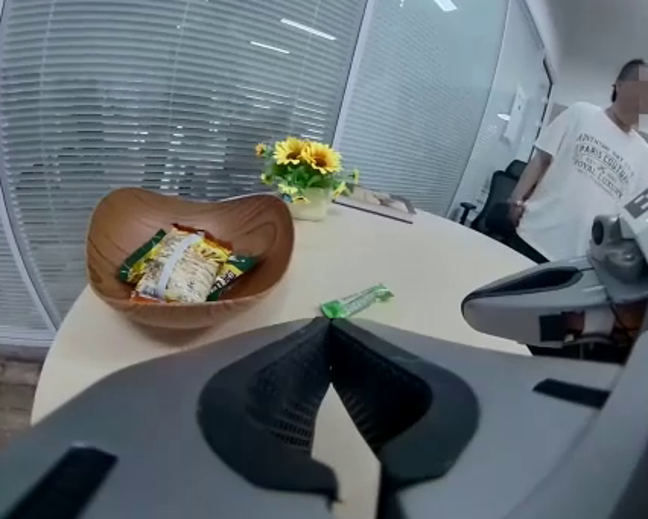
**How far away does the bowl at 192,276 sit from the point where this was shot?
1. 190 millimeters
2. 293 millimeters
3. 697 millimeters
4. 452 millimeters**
1

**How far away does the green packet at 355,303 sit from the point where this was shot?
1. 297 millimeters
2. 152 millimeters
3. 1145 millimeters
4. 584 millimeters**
1

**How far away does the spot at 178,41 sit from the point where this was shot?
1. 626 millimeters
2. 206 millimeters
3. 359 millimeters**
3

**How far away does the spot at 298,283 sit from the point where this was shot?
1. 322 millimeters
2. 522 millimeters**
1

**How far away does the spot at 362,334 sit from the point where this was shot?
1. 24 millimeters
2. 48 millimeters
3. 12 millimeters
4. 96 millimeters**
4

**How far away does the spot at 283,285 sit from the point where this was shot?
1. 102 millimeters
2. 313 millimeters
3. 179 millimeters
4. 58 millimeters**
2

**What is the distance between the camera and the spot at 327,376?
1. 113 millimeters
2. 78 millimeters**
1

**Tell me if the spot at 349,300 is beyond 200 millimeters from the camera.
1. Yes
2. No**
1

